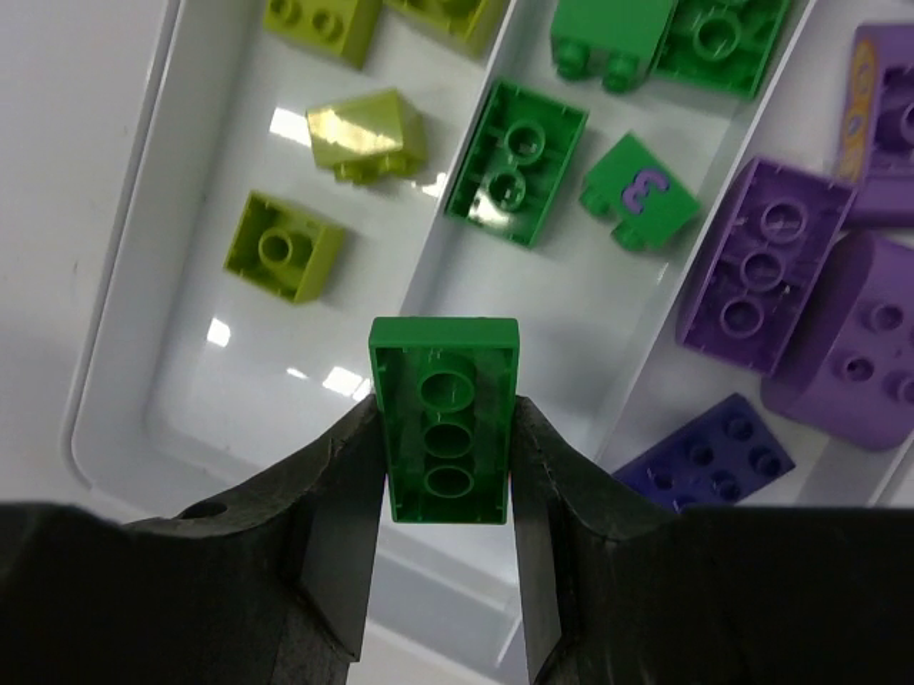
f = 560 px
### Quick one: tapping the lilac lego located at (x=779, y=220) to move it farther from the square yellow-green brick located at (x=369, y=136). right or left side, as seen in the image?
left

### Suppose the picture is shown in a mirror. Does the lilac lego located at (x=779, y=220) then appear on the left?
yes

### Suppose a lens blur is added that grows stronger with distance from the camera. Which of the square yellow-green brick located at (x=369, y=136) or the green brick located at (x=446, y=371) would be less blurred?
the green brick

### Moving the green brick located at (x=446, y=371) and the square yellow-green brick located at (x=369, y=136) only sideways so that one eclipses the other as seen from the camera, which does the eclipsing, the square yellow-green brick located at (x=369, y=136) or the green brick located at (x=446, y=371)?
the green brick

